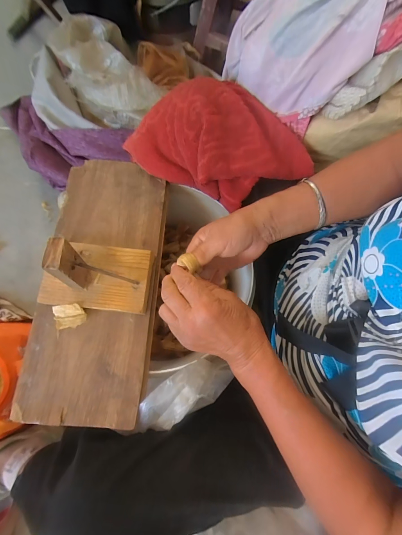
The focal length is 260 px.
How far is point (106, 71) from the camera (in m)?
0.564
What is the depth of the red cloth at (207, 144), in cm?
39.3
